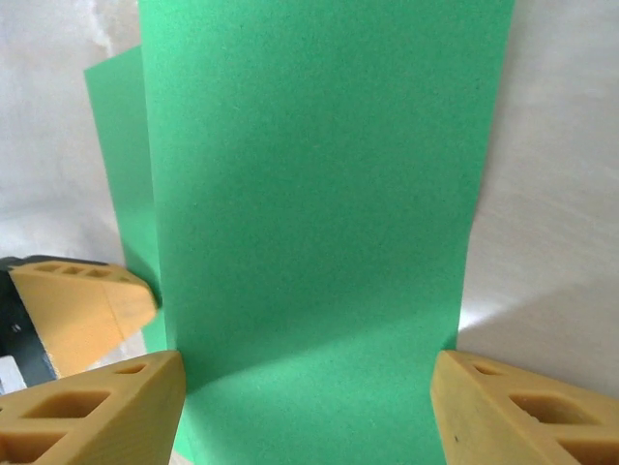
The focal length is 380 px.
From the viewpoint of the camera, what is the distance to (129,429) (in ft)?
0.222

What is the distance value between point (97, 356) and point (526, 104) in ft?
0.630

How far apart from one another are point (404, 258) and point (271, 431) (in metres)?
0.074

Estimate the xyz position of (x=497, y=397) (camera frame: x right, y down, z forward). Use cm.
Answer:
(3.4, 3.0, 6.8)

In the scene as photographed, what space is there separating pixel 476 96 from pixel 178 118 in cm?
7.7

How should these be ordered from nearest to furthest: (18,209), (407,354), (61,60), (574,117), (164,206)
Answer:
1. (574,117)
2. (407,354)
3. (164,206)
4. (61,60)
5. (18,209)

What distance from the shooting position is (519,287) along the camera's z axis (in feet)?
0.254

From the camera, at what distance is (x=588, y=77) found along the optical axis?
6.3 centimetres

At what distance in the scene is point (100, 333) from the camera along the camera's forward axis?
6.82 inches

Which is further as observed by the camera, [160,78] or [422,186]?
[160,78]

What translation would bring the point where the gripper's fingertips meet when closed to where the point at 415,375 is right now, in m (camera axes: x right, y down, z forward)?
(0.027, 0.003, 0.002)

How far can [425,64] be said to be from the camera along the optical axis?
0.076 metres

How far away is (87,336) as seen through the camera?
173 mm

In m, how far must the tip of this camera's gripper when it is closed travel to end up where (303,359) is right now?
0.016

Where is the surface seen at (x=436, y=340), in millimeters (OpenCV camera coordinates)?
(31, 26, 91)

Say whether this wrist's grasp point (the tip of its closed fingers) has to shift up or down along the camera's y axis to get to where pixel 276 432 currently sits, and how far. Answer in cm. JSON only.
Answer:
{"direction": "down", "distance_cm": 3.0}

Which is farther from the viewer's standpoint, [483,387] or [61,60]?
[61,60]

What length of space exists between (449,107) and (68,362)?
19.2 cm

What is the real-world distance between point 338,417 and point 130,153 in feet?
0.427

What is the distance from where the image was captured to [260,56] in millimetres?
92

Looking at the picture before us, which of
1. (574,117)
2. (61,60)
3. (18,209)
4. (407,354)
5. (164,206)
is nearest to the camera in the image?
(574,117)

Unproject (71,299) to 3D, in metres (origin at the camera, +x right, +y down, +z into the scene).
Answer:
(-0.106, 0.031, 0.170)

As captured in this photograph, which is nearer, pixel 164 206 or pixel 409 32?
pixel 409 32

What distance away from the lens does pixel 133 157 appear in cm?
15.9

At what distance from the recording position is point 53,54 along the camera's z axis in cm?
18.2

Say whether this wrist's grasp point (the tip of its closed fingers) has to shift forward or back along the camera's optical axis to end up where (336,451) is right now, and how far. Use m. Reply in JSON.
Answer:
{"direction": "forward", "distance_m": 0.019}

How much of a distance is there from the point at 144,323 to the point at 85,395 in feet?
0.347
